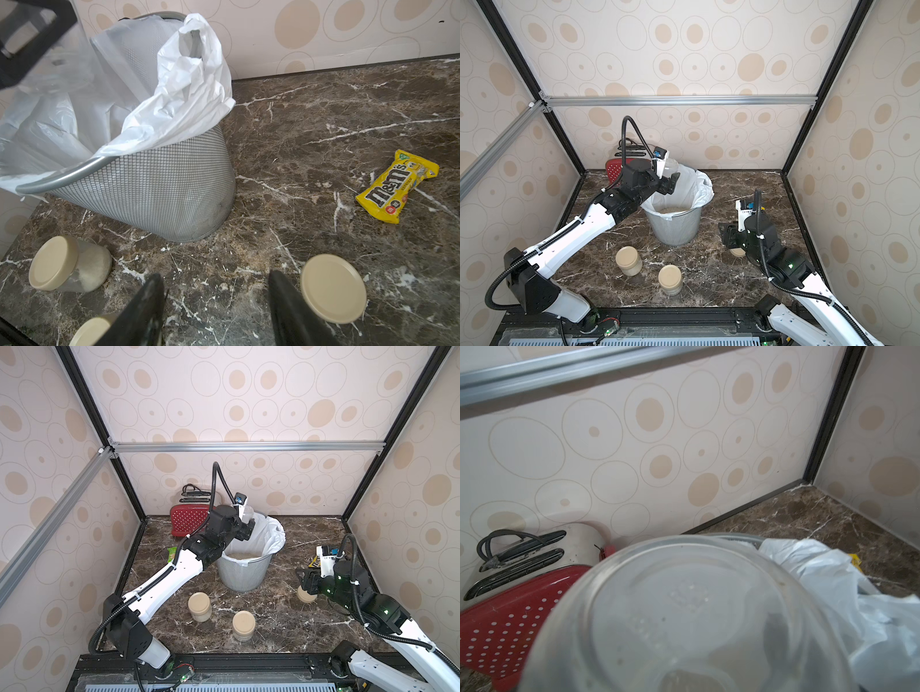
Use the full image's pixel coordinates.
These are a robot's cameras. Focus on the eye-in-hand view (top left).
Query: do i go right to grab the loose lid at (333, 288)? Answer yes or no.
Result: Yes.
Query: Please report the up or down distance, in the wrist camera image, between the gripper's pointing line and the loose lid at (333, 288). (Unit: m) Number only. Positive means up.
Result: -0.173
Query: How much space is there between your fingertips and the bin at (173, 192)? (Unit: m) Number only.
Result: 0.165
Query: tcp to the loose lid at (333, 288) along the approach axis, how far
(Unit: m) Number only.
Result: 0.116
